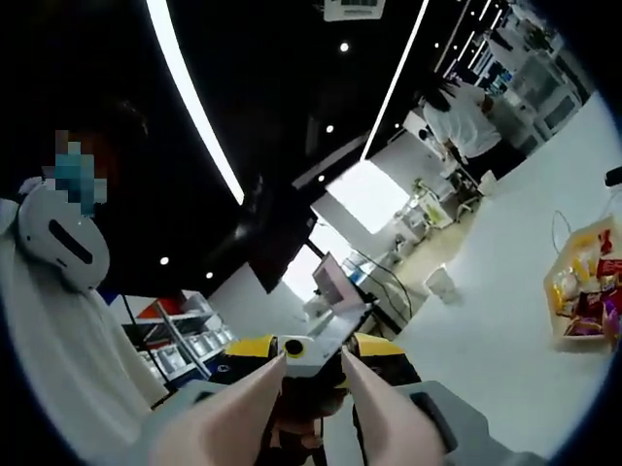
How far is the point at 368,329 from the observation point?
2642mm

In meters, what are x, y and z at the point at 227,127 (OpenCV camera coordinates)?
(-1.073, -1.403, 2.118)

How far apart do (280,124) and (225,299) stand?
3742mm

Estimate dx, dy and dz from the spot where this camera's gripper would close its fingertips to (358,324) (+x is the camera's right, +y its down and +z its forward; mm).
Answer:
(135, 228, 514)

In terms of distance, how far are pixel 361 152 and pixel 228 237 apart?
13.070 feet

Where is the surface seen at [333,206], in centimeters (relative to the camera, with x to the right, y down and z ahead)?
(48.1, -84.9, 504.8)

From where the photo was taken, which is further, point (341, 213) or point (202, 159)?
point (341, 213)

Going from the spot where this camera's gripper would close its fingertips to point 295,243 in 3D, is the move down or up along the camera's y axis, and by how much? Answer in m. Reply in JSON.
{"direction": "up", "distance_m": 0.047}

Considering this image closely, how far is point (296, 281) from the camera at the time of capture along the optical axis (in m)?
4.31

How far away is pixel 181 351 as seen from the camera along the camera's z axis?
1445 millimetres

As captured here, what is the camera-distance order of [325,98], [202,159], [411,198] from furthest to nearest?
[411,198] > [325,98] > [202,159]

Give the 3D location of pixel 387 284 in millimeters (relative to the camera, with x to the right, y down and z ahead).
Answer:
(808, 493, 2152)

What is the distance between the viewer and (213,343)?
2074 millimetres

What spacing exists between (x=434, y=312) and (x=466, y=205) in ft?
10.90

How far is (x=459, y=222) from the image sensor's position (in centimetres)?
282.5

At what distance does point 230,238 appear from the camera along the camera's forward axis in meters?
3.90

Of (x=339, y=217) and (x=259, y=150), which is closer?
(x=259, y=150)

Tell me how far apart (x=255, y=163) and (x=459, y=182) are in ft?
11.20

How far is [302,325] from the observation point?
158.02 inches

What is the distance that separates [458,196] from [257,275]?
3524 millimetres

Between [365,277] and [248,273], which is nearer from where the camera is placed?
[365,277]

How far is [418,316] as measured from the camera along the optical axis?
54.7 cm

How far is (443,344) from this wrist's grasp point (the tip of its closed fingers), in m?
0.38

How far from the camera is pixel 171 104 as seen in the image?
4.392ft

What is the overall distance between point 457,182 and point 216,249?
4641 mm

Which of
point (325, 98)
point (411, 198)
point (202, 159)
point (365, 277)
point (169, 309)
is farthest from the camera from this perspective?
point (411, 198)

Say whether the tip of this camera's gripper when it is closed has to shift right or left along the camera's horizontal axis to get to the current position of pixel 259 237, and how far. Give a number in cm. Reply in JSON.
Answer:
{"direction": "left", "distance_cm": 24.8}
